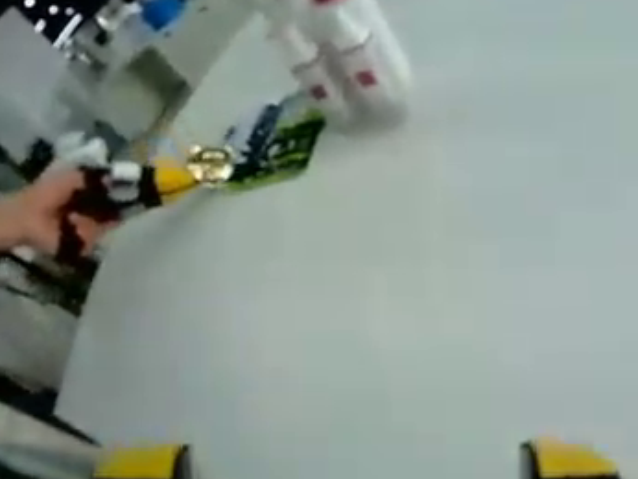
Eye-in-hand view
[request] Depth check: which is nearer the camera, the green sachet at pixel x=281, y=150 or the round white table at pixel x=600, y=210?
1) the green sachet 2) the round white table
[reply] 2
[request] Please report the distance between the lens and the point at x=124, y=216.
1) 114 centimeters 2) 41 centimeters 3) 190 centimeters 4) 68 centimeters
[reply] 2
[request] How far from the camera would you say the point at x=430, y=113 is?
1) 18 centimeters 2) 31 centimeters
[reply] 2
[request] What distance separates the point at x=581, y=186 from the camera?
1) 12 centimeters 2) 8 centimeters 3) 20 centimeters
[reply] 3
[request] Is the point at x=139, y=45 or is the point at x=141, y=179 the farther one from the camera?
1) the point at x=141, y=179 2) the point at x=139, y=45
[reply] 2
